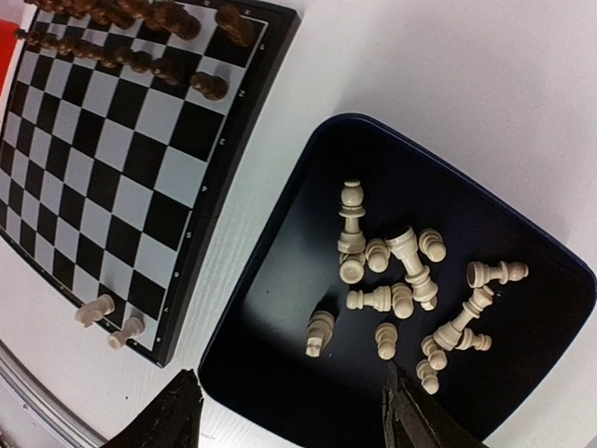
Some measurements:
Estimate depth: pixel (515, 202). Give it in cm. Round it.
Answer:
17 centimetres.
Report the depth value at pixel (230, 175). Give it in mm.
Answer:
200 millimetres.
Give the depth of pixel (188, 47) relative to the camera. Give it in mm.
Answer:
181 millimetres.
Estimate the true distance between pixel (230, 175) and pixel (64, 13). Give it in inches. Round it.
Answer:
9 inches.
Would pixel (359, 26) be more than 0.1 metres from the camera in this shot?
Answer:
Yes.
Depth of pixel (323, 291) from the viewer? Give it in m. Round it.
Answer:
0.21 metres.
